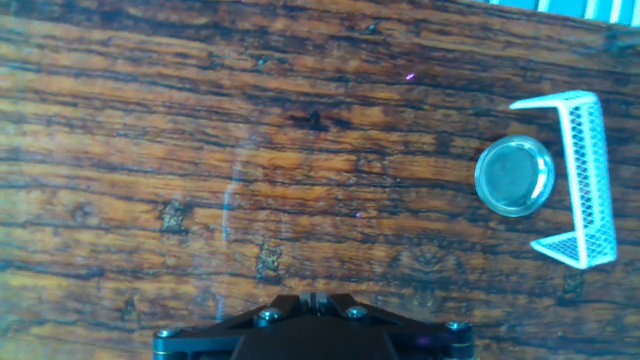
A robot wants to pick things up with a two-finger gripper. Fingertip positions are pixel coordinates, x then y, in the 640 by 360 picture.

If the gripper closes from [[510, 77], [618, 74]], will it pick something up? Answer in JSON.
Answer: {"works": false, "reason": "slips"}

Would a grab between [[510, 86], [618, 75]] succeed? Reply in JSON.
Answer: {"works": false, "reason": "slips"}

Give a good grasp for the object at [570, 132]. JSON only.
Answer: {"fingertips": [[522, 192], [609, 172]]}

